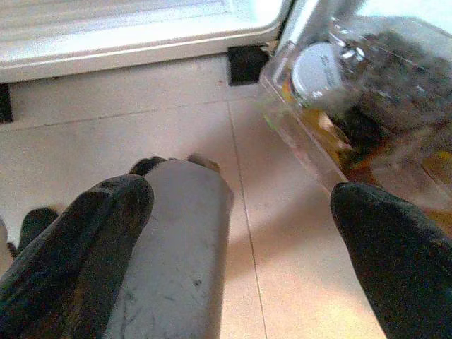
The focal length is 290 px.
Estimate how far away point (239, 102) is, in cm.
56.6
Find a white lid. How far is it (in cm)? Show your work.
Pixel: (316, 75)
Edges: (292, 78), (335, 64)
Span in pixels = √((335 - 292)² + (78 - 64)²) = 45 px
Real span ≈ 4.8 cm
Depth = focal length × real span / span in pixels = 290 × 4.8 / 45 = 30.9 cm
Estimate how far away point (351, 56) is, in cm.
29.1
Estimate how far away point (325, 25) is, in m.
0.319
